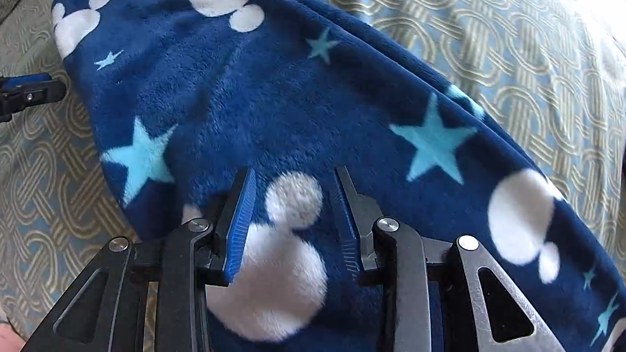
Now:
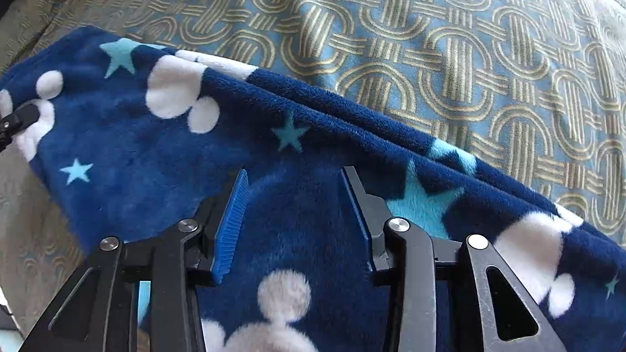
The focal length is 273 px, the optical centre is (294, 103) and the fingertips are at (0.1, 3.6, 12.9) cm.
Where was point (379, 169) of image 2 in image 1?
[402, 96]
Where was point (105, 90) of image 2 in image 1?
out of view
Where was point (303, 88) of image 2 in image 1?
[343, 14]
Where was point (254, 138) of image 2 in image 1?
[288, 45]
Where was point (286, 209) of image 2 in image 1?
[306, 113]
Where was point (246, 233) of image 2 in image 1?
[263, 129]
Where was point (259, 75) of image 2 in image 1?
out of view
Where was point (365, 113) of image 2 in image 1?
[394, 46]
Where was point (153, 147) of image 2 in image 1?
[190, 36]
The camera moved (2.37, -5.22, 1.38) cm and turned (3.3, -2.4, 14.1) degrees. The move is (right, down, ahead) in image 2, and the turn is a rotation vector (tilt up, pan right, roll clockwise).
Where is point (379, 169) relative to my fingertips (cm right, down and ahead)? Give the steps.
Same point in image 1: (402, 96)
Lens distortion: too large to triangulate
Estimated depth: about 14.2 cm
Right of the camera: about 4.7 cm
Down from the camera: about 3.6 cm
Offset = (right, down, depth) - fingertips = (4.7, 3.6, 14.2) - (0.1, 3.6, 12.9) = (4.6, 0.0, 1.3) cm
Between the fingers? maybe
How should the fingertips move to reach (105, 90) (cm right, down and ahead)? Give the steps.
Same point in image 1: out of view, so can't triangulate
Estimated depth: about 21.2 cm
Right of the camera: about -17.9 cm
Down from the camera: about -1.2 cm
Offset = (right, down, depth) - fingertips = (-17.9, -1.2, 21.2) - (0.1, 3.6, 12.9) = (-18.0, -4.8, 8.3) cm
Between the fingers? no
